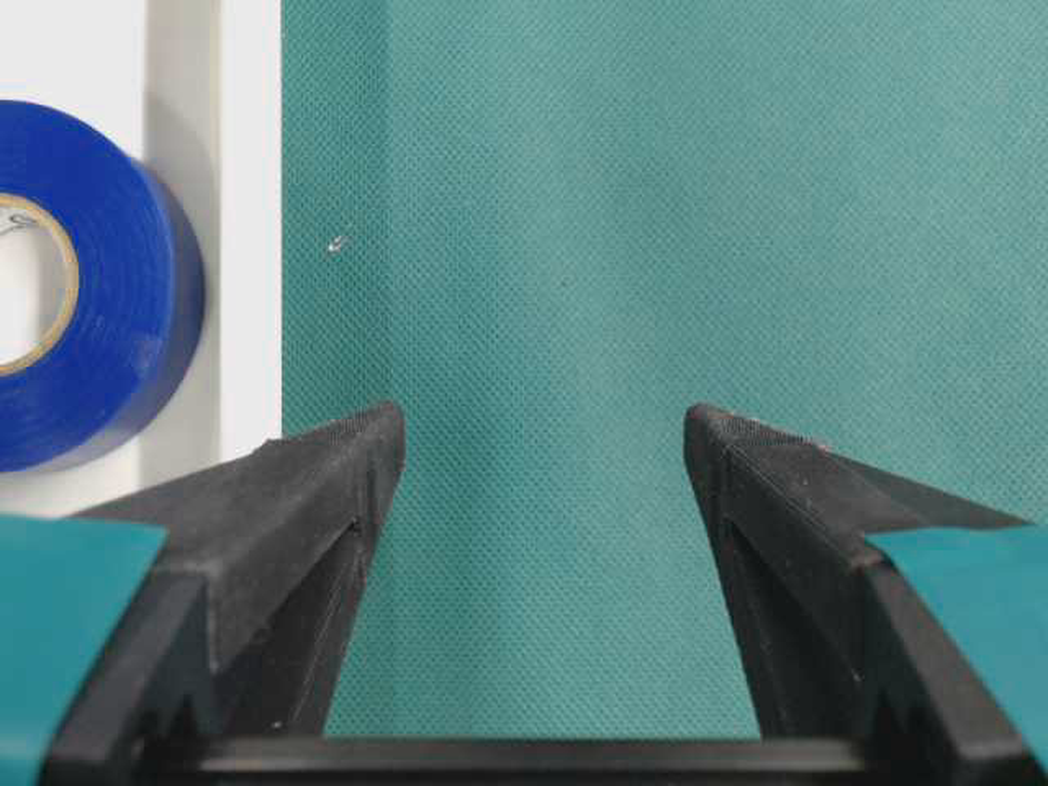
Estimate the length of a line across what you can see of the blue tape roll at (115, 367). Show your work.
Real size ≈ 6.4 cm
Opposite edges: (101, 136), (101, 452)
Apparent size = 452 − 136 = 316 px
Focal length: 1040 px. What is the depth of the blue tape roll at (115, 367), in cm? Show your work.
Distance from the camera = focal length × real size ÷ apparent size = 1040 × 6.4 ÷ 316 = 21.1 cm
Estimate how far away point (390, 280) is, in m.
0.223
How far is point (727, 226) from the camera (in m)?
0.220
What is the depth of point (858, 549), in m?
0.083
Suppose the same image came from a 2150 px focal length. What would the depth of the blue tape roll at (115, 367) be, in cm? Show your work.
Distance from the camera = focal length × real size ÷ apparent size = 2150 × 6.4 ÷ 316 = 43.5 cm
